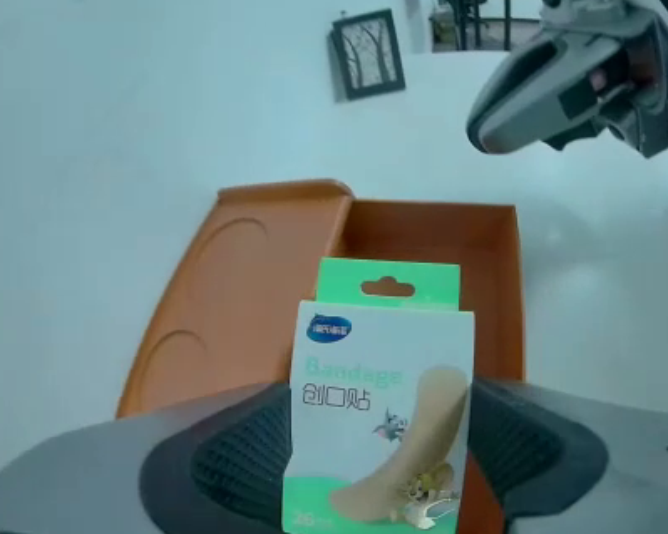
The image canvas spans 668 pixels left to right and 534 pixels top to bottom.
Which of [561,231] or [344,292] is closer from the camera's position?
[344,292]

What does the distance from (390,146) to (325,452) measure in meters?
0.36

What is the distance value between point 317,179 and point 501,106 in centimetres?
14.8

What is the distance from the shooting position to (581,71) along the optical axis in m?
0.07

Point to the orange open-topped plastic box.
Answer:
[499,287]

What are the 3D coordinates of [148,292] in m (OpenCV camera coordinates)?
(-0.166, 0.022, 0.206)

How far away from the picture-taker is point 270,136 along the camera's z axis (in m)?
0.33

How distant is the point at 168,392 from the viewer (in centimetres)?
16.9

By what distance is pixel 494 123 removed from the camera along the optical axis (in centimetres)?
11.8

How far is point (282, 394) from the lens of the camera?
8.7 cm

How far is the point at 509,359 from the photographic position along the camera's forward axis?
0.431ft

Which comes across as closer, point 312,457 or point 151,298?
point 312,457

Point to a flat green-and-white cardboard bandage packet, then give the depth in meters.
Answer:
[380,404], 0.085 meters

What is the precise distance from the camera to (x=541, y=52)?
0.10 meters

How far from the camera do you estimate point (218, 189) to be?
26.7 cm

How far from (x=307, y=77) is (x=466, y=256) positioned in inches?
15.91

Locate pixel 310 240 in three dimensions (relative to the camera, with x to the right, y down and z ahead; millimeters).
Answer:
(-18, -20, 191)

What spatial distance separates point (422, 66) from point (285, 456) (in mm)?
689

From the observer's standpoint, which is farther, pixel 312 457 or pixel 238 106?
pixel 238 106
